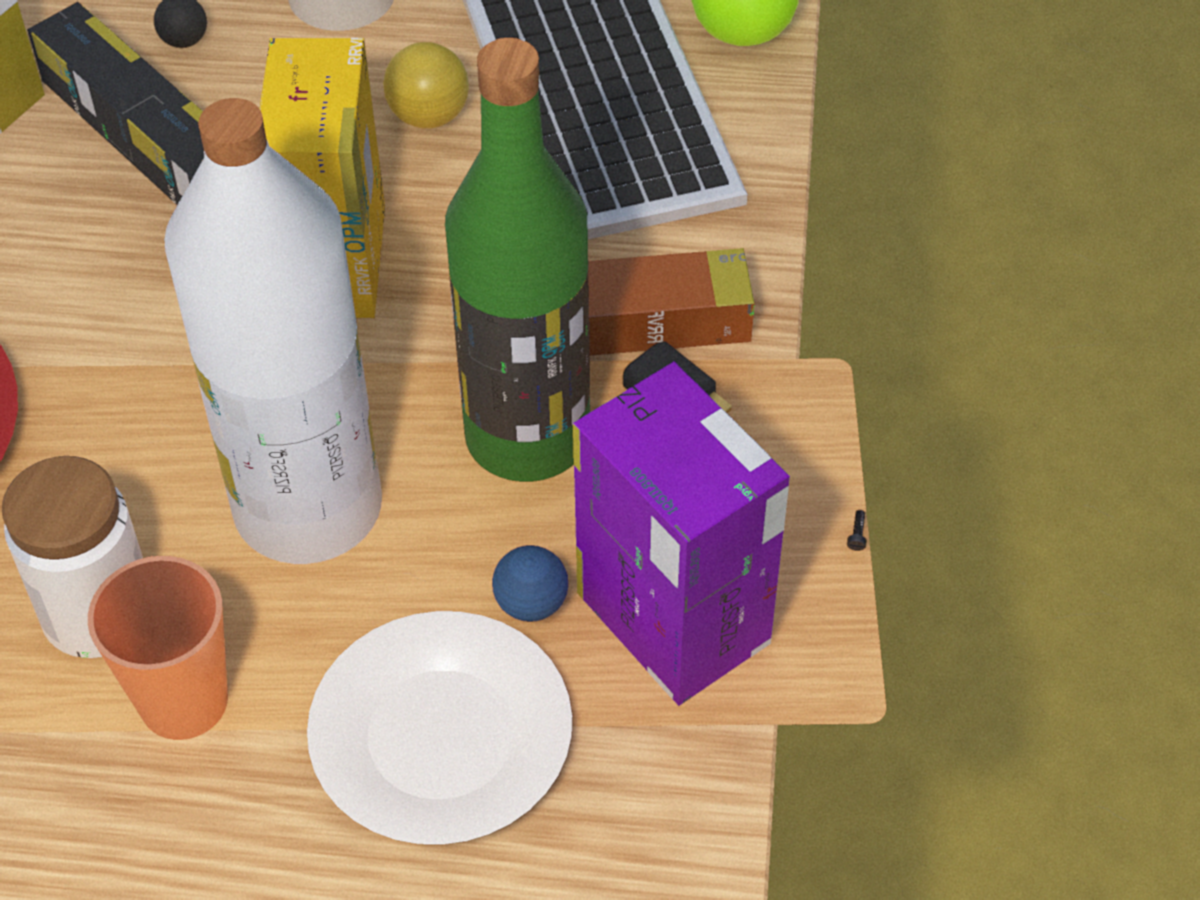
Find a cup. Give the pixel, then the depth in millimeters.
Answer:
(161, 630), 1156 millimeters

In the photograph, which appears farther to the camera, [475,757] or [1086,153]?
[1086,153]

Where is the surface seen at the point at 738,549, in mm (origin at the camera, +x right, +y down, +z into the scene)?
(70, 50, 1081)

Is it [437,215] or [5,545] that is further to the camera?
[437,215]

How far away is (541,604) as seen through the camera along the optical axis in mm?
1174

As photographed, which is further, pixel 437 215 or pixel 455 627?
pixel 437 215

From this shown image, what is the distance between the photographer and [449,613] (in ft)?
3.894

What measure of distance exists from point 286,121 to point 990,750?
3.654 ft

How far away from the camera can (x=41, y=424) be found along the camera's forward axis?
128.6cm

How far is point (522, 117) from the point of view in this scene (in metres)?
1.053

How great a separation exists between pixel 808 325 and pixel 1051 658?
19.04 inches

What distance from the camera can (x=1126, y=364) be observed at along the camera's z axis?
2348 mm

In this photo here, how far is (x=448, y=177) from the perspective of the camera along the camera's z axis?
140.6 cm

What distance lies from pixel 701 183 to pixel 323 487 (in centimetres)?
35.9

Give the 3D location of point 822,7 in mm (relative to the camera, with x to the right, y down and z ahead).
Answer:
(281, -559, 2693)

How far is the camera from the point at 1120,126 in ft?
8.418

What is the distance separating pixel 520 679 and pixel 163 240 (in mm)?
409

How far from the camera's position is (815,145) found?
254.9cm
